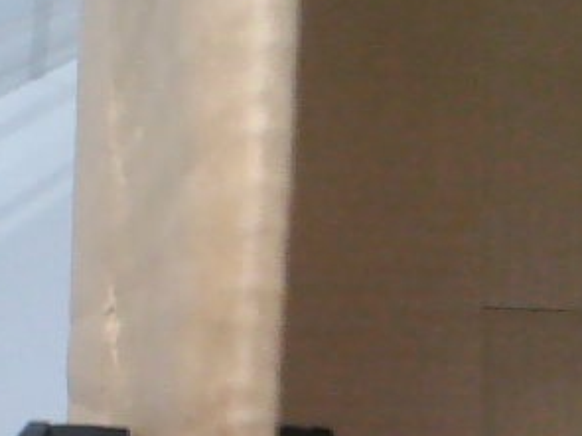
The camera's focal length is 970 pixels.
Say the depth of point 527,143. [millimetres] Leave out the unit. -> 360
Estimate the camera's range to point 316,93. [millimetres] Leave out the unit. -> 338
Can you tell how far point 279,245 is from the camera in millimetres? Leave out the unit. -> 91
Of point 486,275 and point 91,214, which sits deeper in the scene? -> point 486,275
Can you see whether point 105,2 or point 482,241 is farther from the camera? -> point 482,241
